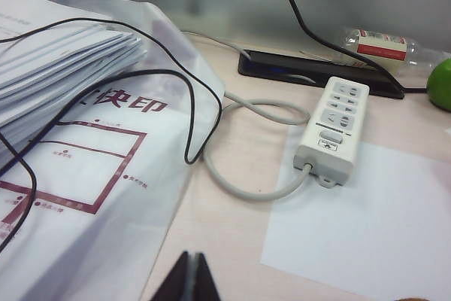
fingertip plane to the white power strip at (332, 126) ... 10 in
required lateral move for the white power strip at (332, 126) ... right
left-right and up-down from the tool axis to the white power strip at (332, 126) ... right: 5 in / down: 4 in
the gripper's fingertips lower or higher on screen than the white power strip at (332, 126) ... lower
